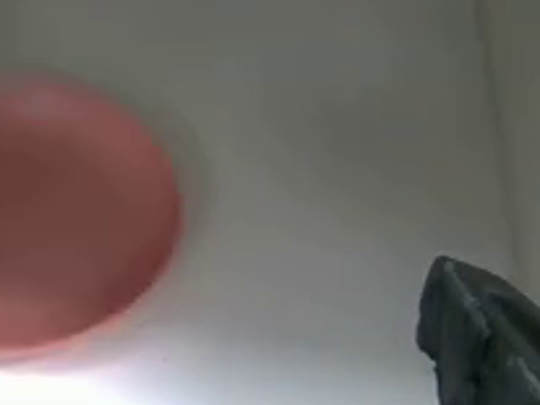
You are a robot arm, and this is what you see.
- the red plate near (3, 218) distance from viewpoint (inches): 15.4
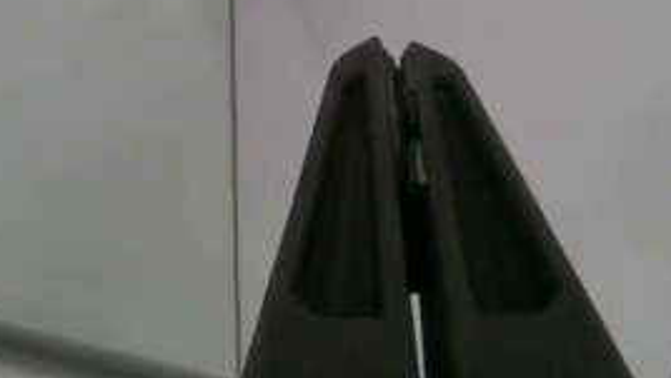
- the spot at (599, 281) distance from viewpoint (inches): 26.3
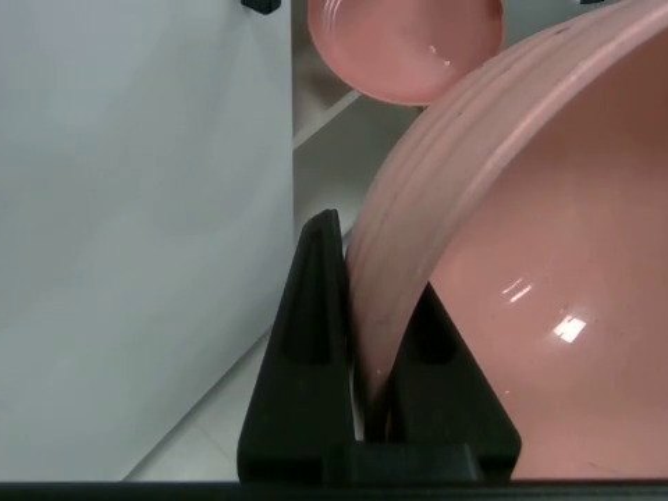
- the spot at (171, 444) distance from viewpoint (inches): 25.2
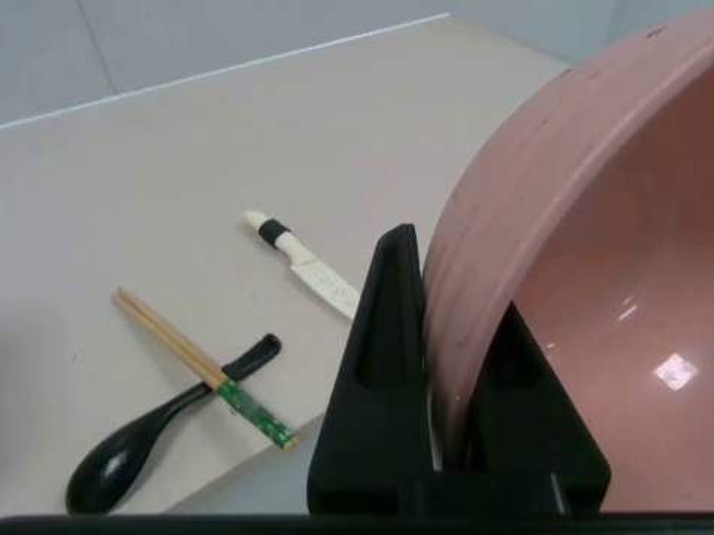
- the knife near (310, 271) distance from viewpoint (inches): 17.6
